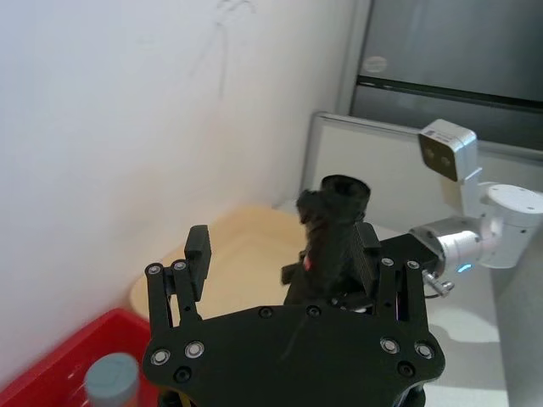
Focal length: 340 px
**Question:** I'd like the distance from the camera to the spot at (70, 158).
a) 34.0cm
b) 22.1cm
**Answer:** a

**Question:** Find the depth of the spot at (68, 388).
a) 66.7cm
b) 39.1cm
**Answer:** b

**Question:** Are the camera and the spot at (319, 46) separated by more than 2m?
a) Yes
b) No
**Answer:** b

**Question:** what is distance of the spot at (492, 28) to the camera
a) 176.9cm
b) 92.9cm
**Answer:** b

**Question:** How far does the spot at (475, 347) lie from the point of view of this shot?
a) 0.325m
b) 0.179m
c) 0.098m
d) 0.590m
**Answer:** d

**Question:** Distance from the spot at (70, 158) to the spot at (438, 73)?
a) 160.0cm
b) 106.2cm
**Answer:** b

